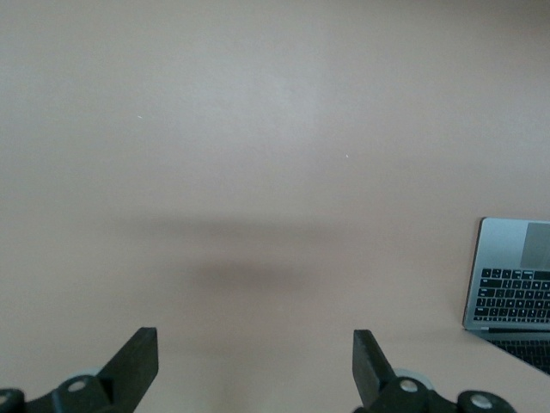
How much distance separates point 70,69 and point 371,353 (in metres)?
0.56

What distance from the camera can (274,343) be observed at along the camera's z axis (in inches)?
23.11

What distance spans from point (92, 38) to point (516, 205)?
0.74 meters

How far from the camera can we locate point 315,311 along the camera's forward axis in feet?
1.91

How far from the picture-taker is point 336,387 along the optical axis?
611 millimetres

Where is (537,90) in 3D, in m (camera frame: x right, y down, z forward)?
(0.432, -0.199, 0.550)

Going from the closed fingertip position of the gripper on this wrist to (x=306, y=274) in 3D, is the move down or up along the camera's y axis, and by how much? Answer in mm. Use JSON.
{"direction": "down", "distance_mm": 48}

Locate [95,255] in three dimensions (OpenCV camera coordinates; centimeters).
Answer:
(-29.5, 7.3, 53.7)

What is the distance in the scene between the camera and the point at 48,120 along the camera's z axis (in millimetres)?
499

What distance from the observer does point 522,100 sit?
550 millimetres

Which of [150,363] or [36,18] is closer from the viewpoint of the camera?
[150,363]

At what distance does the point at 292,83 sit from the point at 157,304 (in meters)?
0.42

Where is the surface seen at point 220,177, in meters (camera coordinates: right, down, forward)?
(-0.091, -0.052, 0.533)

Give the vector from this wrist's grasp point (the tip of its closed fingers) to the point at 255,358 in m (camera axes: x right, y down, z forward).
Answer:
(-0.029, 0.200, 0.425)

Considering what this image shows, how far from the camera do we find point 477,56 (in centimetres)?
53.2

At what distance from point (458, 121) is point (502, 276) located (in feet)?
0.95

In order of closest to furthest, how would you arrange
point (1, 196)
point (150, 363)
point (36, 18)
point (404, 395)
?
point (404, 395) < point (150, 363) < point (36, 18) < point (1, 196)

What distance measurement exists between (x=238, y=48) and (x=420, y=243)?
0.44 metres

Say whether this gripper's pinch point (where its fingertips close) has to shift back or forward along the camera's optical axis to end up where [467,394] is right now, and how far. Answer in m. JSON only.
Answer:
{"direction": "back", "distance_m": 0.066}

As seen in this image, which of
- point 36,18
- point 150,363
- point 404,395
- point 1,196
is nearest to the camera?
point 404,395

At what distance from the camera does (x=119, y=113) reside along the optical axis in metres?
0.51

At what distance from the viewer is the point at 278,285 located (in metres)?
0.57

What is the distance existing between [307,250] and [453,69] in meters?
0.38

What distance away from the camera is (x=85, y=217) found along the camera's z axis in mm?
526

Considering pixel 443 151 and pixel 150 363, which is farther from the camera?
pixel 443 151

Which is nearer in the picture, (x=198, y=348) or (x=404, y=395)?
(x=404, y=395)

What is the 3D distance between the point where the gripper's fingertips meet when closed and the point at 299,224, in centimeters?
39.6
